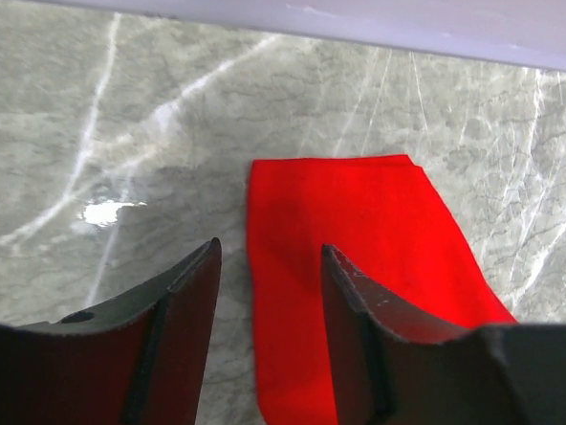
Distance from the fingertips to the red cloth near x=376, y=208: 6.6 centimeters.
